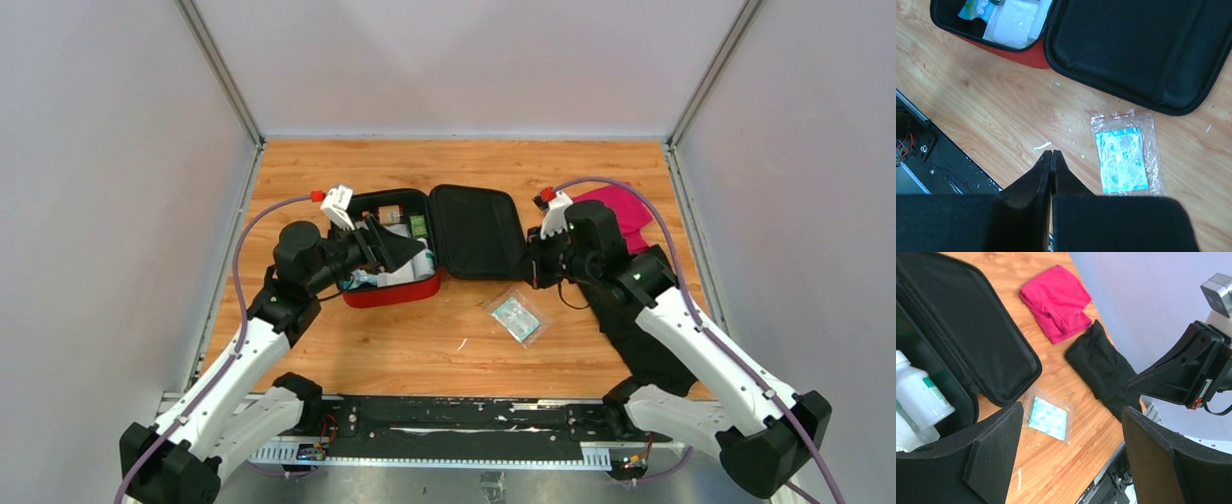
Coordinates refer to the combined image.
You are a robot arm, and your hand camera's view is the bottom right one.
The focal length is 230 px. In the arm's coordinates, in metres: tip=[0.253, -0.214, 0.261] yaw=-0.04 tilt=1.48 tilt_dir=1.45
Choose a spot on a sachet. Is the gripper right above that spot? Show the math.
Sachet: pixel (1049, 419)
Where the gripper would land: (945, 465)
Error right in the picture: about 0.166 m
Error up in the picture: about 0.118 m
Picture right, in the arm's axes = (cos(yaw), sin(yaw)) = (cos(-0.04), sin(-0.04)) = (0.999, -0.040)
Picture up, in the arm's axes = (-sin(yaw), cos(yaw)) = (0.040, 0.999)
Move = error right * picture right + error up * picture up = 0.166 * (0.999, -0.040) + 0.118 * (0.040, 0.999) = (0.171, 0.111) m
Target = tip + move = (0.253, -0.214) + (0.171, 0.111) = (0.424, -0.103) m
Distance to move = sqrt(0.171^2 + 0.111^2) = 0.204 m
Lined up (within 0.02 m)? 0.204 >= 0.02, so no
